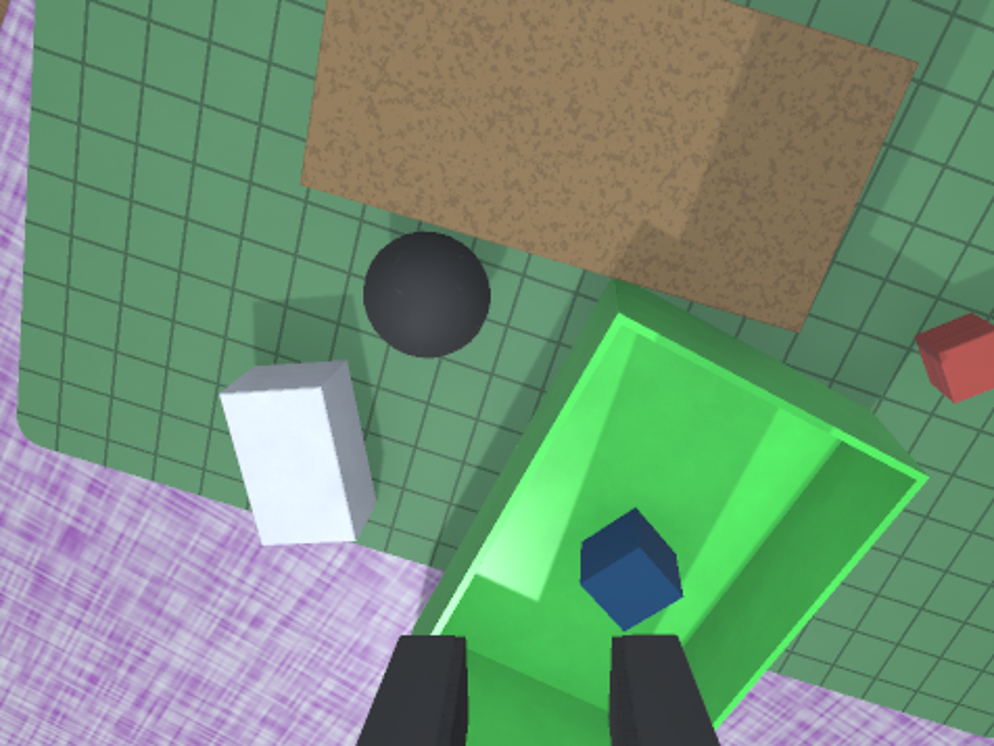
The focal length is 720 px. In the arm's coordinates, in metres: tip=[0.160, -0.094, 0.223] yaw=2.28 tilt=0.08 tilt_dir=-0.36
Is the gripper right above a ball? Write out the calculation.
Ball: pixel (427, 295)
Spot straight below the gripper: (579, 272)
Gap right in the picture ≈ -0.071 m
Gap up in the picture ≈ 0.002 m
Picture right, in the arm's axes = (cos(yaw), sin(yaw)) = (cos(2.28), sin(2.28)) = (-0.651, 0.759)
Picture up, in the arm's axes = (-sin(yaw), cos(yaw)) = (-0.759, -0.651)
Move = gap right · picture right + gap up · picture up = -0.071 · (-0.651, 0.759) + 0.002 · (-0.759, -0.651) = (0.045, -0.055) m
Goal = tip + move = (0.160, -0.094) + (0.045, -0.055) = (0.205, -0.149) m
Length of the move = √(0.045² + (-0.055)²) = 0.071 m
Lined up (within 0.02 m)? 0.071 ≥ 0.02, so no
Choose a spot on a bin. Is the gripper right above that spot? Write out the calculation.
Bin: pixel (704, 494)
Spot straight below the gripper: (579, 272)
Gap right in the picture ≈ 0.081 m
Gap up in the picture ≈ -0.136 m
Picture right, in the arm's axes = (cos(yaw), sin(yaw)) = (cos(2.28), sin(2.28)) = (-0.651, 0.759)
Picture up, in the arm's axes = (-sin(yaw), cos(yaw)) = (-0.759, -0.651)
Move = gap right · picture right + gap up · picture up = 0.081 · (-0.651, 0.759) + (-0.136) · (-0.759, -0.651) = (0.050, 0.150) m
Goal = tip + move = (0.160, -0.094) + (0.050, 0.150) = (0.210, 0.056) m
Length of the move = √(0.050² + 0.150²) = 0.158 m
Lined up (within 0.02 m)? 0.158 ≥ 0.02, so no
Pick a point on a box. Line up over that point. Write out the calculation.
Box: pixel (589, 109)
Spot straight below the gripper: (579, 272)
Gap right in the picture ≈ 0.004 m
Gap up in the picture ≈ 0.085 m
Picture right, in the arm's axes = (cos(yaw), sin(yaw)) = (cos(2.28), sin(2.28)) = (-0.651, 0.759)
Picture up, in the arm's axes = (-sin(yaw), cos(yaw)) = (-0.759, -0.651)
Move = gap right · picture right + gap up · picture up = 0.004 · (-0.651, 0.759) + 0.085 · (-0.759, -0.651) = (-0.067, -0.052) m
Goal = tip + move = (0.160, -0.094) + (-0.067, -0.052) = (0.093, -0.146) m
Length of the move = √((-0.067)² + (-0.052)²) = 0.085 m
Lined up before moving (within 0.02 m)? 0.085 ≥ 0.02, so no
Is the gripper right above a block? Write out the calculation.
Block: pixel (629, 569)
Spot straight below the gripper: (579, 272)
Gap right in the picture ≈ 0.034 m
Gap up in the picture ≈ -0.163 m
Picture right, in the arm's axes = (cos(yaw), sin(yaw)) = (cos(2.28), sin(2.28)) = (-0.651, 0.759)
Picture up, in the arm's axes = (-sin(yaw), cos(yaw)) = (-0.759, -0.651)
Move = gap right · picture right + gap up · picture up = 0.034 · (-0.651, 0.759) + (-0.163) · (-0.759, -0.651) = (0.102, 0.132) m
Goal = tip + move = (0.160, -0.094) + (0.102, 0.132) = (0.262, 0.038) m
Length of the move = √(0.102² + 0.132²) = 0.167 m
Lined up (within 0.02 m)? 0.167 ≥ 0.02, so no
